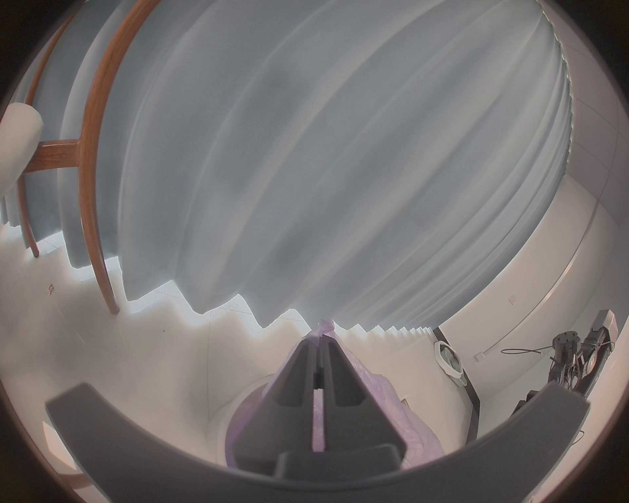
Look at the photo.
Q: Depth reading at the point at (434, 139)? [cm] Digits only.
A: 28.4
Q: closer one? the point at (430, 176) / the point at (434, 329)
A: point at (430, 176)
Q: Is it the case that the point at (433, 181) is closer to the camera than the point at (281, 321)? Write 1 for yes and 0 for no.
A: 1
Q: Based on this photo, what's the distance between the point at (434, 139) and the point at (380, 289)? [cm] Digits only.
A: 60.9
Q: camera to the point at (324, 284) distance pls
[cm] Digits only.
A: 67.1
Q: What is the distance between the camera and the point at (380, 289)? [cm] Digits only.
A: 72.5
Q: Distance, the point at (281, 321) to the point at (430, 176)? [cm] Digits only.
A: 77.9
